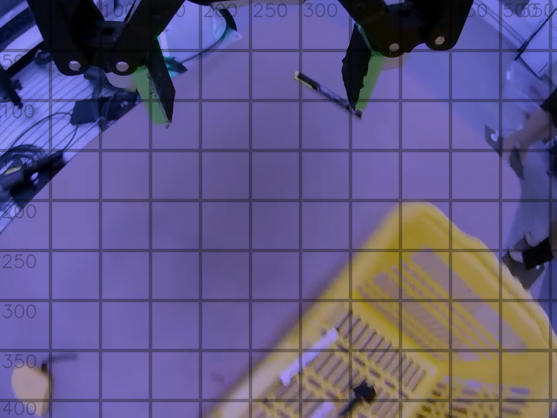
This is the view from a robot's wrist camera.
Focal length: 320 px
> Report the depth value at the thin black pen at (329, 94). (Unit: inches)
around 19.3 inches
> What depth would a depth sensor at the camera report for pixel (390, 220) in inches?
around 8.1 inches
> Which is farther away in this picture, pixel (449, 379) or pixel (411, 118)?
pixel (411, 118)
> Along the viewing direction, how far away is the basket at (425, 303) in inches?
around 11.1 inches
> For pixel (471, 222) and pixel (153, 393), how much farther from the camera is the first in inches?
around 5.9 inches
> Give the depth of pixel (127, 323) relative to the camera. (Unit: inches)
around 12.7 inches
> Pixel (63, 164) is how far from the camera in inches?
around 20.3 inches
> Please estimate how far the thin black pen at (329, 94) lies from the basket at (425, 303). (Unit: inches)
around 13.9 inches
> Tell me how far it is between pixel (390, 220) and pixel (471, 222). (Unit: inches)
around 13.2 inches
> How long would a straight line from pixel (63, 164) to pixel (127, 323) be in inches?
around 15.2 inches
